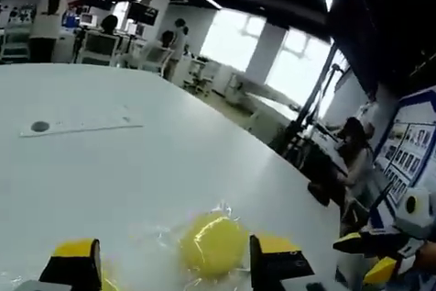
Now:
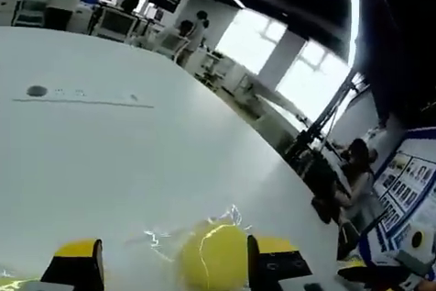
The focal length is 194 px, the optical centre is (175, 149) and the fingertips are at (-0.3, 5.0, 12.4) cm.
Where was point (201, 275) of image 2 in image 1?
[198, 262]
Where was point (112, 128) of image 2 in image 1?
[111, 150]
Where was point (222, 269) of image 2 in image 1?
[218, 255]
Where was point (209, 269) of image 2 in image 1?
[205, 256]
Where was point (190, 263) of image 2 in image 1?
[189, 253]
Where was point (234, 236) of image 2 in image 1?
[226, 226]
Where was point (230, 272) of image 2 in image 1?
[226, 257]
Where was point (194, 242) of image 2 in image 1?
[192, 234]
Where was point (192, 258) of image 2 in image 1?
[190, 248]
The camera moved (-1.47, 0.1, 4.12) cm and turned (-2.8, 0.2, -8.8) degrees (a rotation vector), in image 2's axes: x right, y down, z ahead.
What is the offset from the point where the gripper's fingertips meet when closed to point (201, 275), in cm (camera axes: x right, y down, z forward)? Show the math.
Match in image 1: (198, 262)
Lens distortion: too large to triangulate
Depth by eye ≈ 14.5 cm
Right of the camera ≈ 2.3 cm
Down from the camera ≈ 11.1 cm
From the fingertips = (right, down, depth) - fingertips = (2.3, 11.1, 14.5) - (-0.3, 5.0, 12.4) = (2.6, 6.1, 2.1) cm
Would the fingertips close on that exact spot? no
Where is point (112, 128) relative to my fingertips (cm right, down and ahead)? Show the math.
Match in image 1: (111, 150)
Lens distortion: small
Without the rotation = (111, 150) rotated by (2.8, -0.2, 8.8) degrees = (111, 131)
Disparity in y = 131 - 128 = 3 px, too small to triangulate
Depth by eye ≈ 30.0 cm
Right of the camera ≈ -10.2 cm
Down from the camera ≈ -3.4 cm
From the fingertips = (right, down, depth) - fingertips = (-10.2, -3.4, 30.0) - (-0.3, 5.0, 12.4) = (-9.9, -8.4, 17.6) cm
Would the fingertips close on that exact spot? no
